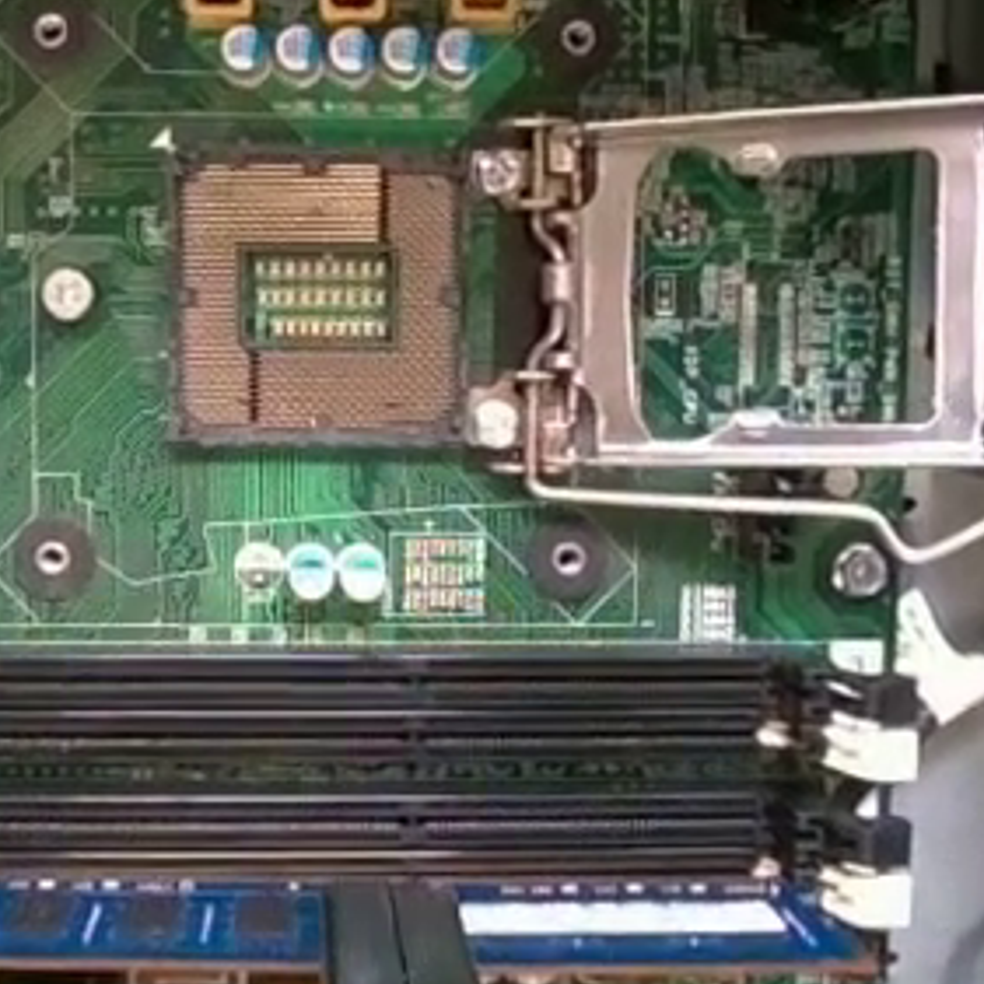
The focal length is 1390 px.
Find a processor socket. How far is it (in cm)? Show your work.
Position in the image: (309, 295)
Opposite edges: (318, 159), (318, 439)
Size in pixels = 439 - 159 = 280 px
Physical size ~ 4.0 cm
Depth = focal length * physical size / size in pixels = 1390 * 4.0 / 280 = 19.9 cm
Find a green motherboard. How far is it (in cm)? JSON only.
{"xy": [15, 449], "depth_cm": 19.9}
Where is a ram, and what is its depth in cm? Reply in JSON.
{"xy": [85, 922], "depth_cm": 18.2}
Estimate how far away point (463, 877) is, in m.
0.20
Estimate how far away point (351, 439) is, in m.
0.20
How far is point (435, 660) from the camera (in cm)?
19.8
